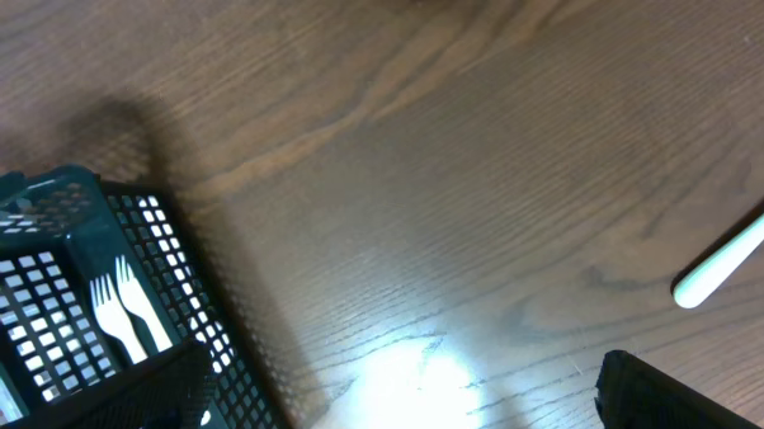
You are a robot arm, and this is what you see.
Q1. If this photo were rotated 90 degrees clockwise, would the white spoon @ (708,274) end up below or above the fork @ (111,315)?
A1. below

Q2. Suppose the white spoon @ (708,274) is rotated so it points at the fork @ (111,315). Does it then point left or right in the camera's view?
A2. left

